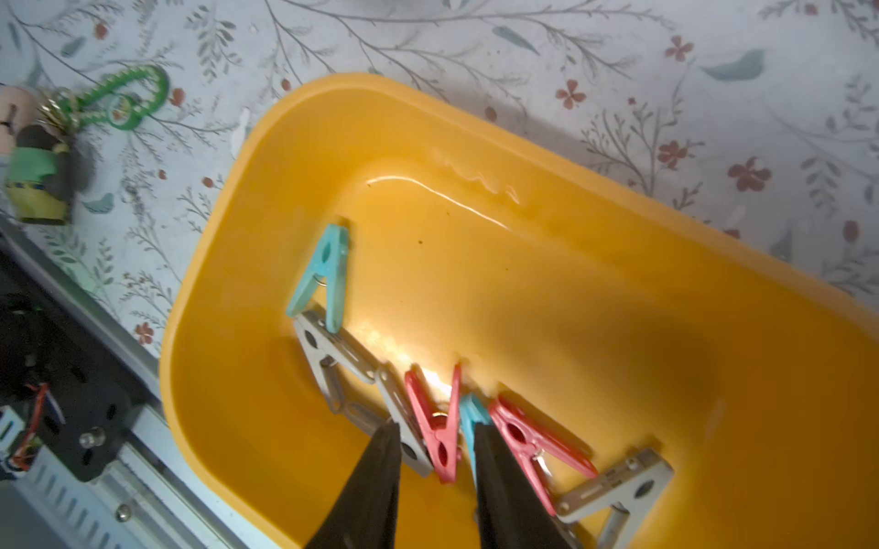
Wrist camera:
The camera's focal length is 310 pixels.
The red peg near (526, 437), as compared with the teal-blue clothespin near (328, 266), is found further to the right in the image.
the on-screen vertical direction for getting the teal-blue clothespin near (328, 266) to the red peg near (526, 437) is down
